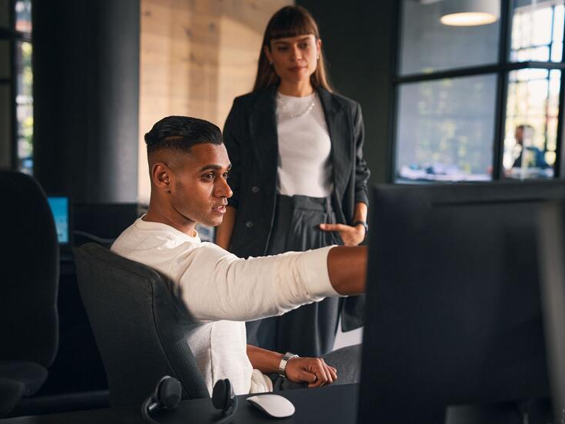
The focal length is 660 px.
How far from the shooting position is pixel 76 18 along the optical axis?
3.99 m

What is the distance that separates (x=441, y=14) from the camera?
5.45m

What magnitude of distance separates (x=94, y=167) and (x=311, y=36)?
244 cm

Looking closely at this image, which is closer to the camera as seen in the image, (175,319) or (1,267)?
(175,319)

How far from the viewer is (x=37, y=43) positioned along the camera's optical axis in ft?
13.4

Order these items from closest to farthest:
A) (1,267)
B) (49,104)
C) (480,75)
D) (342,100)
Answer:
(1,267)
(342,100)
(49,104)
(480,75)

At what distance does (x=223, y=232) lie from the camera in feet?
7.08

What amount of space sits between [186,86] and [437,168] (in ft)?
7.36

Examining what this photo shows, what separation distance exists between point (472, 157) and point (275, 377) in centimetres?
426

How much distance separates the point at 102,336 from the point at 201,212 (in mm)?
268

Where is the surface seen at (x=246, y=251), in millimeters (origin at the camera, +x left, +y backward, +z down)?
(116, -2107, 126)

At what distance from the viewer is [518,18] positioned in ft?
15.9

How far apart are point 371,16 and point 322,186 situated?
13.9ft

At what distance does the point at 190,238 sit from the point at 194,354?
0.20 m

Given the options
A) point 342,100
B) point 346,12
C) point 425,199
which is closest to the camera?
point 425,199

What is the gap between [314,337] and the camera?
2.09 metres

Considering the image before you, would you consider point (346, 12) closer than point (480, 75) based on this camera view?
No

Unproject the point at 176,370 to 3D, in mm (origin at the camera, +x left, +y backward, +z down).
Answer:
(156, -974, 233)

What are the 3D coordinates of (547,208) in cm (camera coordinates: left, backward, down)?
(-25, -62, 0)

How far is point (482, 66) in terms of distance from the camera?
5.07 meters

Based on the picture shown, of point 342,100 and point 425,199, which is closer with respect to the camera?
point 425,199

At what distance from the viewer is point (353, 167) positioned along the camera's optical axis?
218 cm

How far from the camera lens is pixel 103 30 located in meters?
4.04
